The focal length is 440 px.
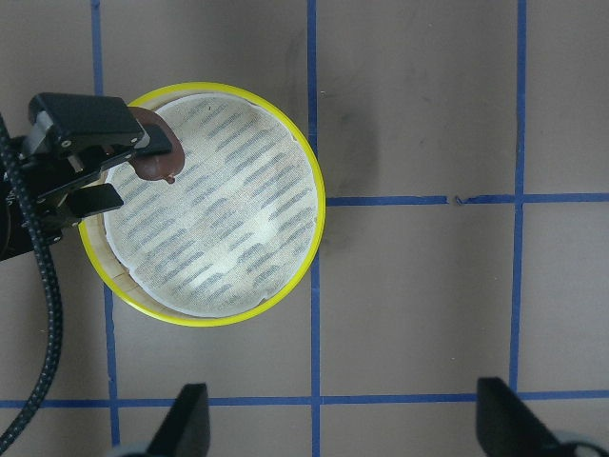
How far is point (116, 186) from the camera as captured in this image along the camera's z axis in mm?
419

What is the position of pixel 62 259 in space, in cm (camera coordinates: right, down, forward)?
(-29.1, 4.0, 51.4)

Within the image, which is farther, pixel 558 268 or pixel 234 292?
pixel 558 268

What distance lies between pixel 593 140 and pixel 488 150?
12.1 centimetres

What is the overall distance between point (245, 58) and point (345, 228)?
223 millimetres

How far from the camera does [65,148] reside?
23.9 centimetres

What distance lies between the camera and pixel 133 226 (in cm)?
42.2

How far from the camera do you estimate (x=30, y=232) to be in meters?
0.26

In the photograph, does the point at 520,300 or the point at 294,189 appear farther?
the point at 520,300

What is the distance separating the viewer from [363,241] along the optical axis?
51.4cm

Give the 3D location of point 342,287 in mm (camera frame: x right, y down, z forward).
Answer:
(38, 73, 519)

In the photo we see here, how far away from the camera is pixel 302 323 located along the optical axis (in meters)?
0.52

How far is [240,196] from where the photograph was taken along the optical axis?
0.42 m

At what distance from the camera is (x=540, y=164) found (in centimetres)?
50.5

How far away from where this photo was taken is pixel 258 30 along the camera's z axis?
49.1cm

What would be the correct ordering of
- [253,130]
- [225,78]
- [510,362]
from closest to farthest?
1. [253,130]
2. [225,78]
3. [510,362]

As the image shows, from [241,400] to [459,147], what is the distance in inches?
15.57

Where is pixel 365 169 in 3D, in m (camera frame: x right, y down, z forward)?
(0.064, -0.064, 0.506)

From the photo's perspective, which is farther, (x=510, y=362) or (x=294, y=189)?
(x=510, y=362)

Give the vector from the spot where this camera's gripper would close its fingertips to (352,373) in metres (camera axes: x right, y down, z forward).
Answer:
(0.040, 0.118, 0.370)

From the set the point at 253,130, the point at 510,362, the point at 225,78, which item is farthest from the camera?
the point at 510,362

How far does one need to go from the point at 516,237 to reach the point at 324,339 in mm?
255

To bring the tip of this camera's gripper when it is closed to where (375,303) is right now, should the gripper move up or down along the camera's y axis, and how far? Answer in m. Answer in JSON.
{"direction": "down", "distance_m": 0.032}

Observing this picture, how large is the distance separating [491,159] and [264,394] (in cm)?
38.6

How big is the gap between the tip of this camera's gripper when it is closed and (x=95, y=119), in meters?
0.20

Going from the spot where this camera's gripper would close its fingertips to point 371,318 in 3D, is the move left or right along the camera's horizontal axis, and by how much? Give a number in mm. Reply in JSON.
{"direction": "right", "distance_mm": 62}

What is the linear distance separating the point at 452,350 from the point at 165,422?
0.47m
